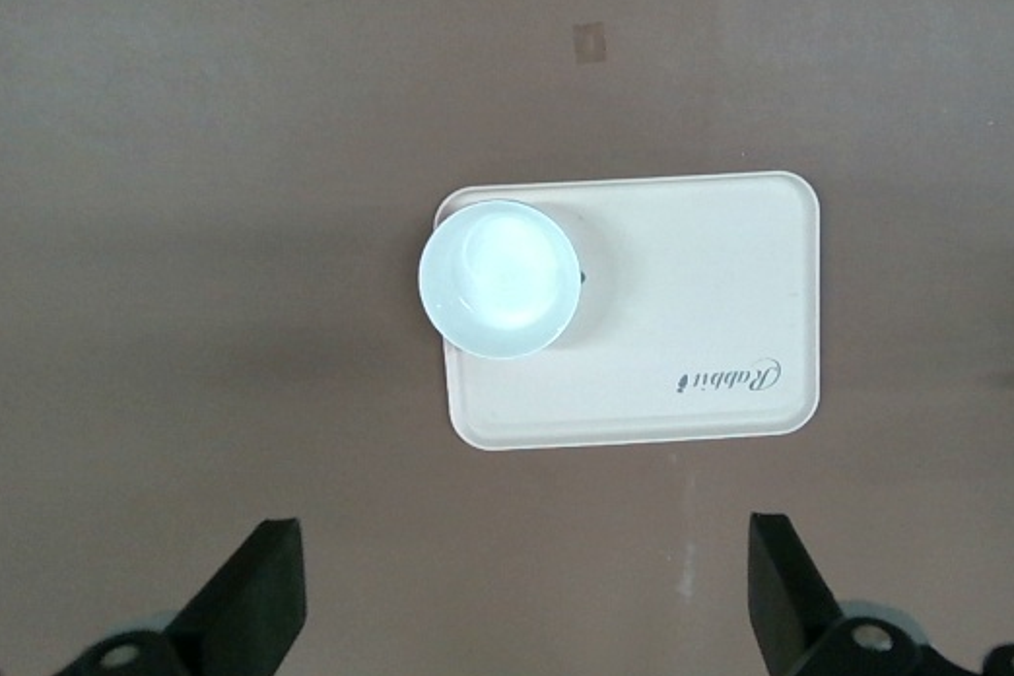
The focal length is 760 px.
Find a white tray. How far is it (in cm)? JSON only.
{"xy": [690, 342], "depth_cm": 62.1}
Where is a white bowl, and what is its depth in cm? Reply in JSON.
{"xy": [500, 267], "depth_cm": 59.1}
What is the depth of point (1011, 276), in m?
0.62
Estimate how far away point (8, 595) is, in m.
0.65
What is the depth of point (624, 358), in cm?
62.2
